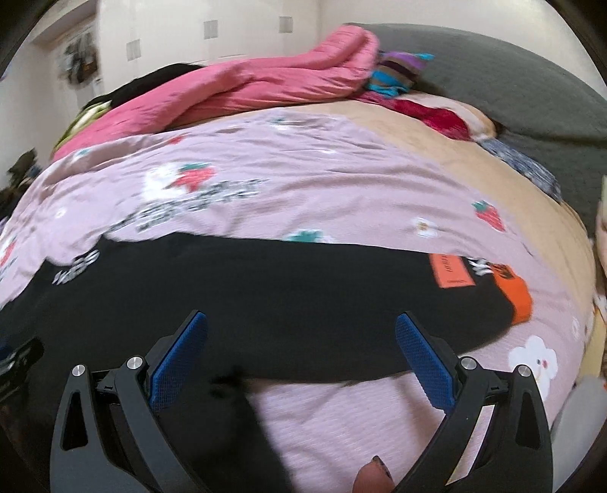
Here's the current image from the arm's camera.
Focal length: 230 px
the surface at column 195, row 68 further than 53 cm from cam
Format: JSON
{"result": true}
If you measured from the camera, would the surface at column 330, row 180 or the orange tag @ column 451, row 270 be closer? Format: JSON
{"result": "orange tag @ column 451, row 270"}
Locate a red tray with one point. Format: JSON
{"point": null}
